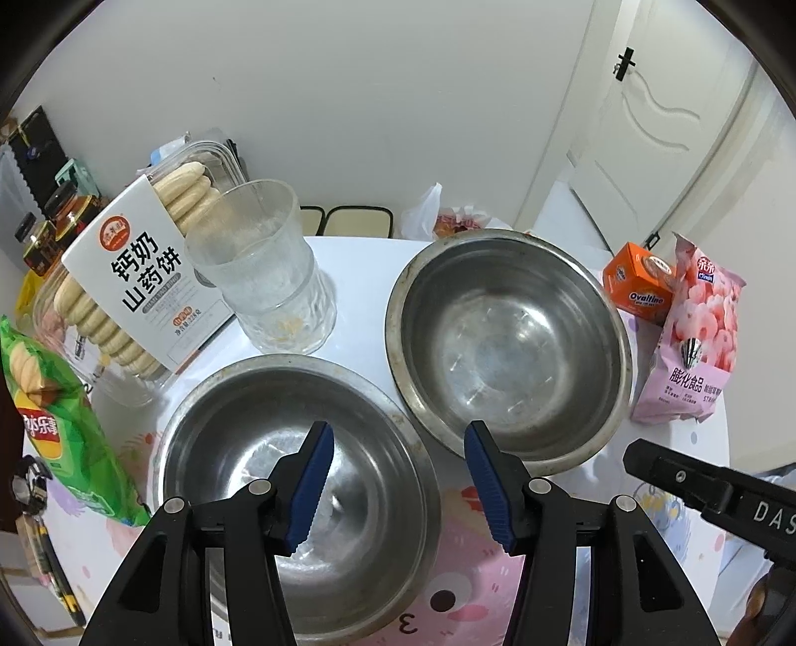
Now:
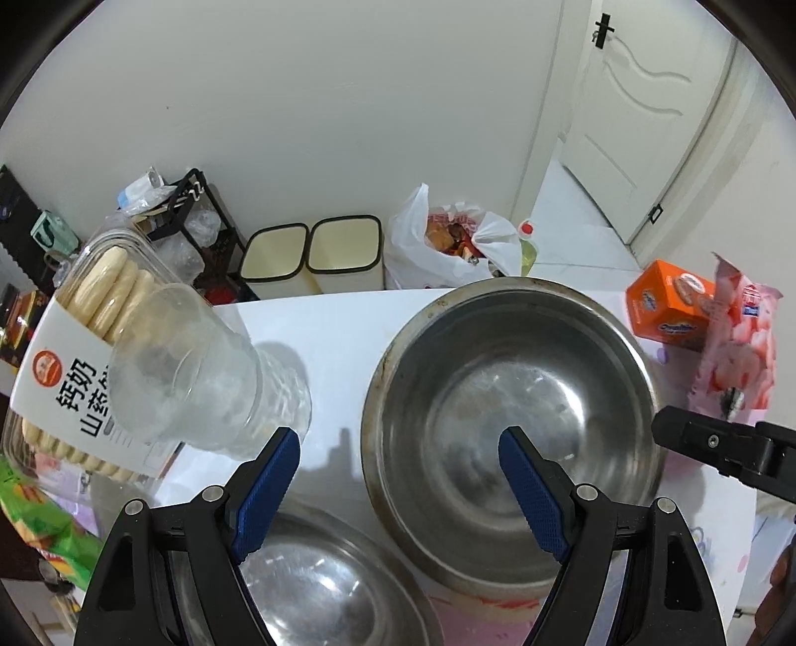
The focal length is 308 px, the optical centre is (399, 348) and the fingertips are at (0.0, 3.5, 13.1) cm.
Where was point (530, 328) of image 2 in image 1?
[520, 273]
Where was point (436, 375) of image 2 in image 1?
[444, 294]
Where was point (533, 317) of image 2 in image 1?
[523, 265]
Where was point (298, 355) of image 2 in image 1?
[328, 274]
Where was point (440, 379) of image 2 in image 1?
[446, 299]
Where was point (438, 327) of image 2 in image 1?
[450, 255]
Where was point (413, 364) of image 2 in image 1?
[426, 283]
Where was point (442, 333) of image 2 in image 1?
[452, 261]
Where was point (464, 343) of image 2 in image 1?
[468, 274]
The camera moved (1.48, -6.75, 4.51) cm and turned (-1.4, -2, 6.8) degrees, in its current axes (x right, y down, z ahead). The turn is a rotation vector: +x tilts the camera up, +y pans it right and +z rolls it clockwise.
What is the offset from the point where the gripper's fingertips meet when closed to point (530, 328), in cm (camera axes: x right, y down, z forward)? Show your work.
In image 1: (520, 273)
Lens distortion: too large to triangulate
Estimated depth ≈ 18.7 cm
Right of the camera ≈ 8.5 cm
Down from the camera ≈ -1.3 cm
From the fingertips = (right, down, depth) − fingertips = (8.5, -1.3, 18.7) − (0.0, 3.5, 13.1) = (8.5, -4.8, 5.6) cm
Would the fingertips close on that exact spot? no
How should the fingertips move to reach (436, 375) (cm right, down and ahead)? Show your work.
In image 1: (444, 294)
Lens distortion: small
Corrected for the turn = (444, 294) rotated by (1.4, 2, -6.8) degrees = (448, 280)
Disparity in y = 280 − 375 = -95 px
Pixels from centre = 280 − 348 = -68 px
Depth = (focal length × move down − pixels from centre × move ahead) / disparity = (308 × (-6.75) − (-68) × 4.51) / (-95) = (-2079 − (-306.68)) / (-95) = -1772.32 / (-95) = 18.7 cm
Right of the camera = (x − centre x) × depth / focal length = (436 − 399) × 18.7 / 308 = 2.2 cm
Down from the camera = (y − centre y) × depth / focal length = (375 − 348) × 18.7 / 308 = 1.6 cm
From the fingertips = (right, down, depth) − fingertips = (2.2, 1.6, 18.7) − (0.0, 3.5, 13.1) = (2.2, -1.9, 5.6) cm
Would the fingertips close on that exact spot? no
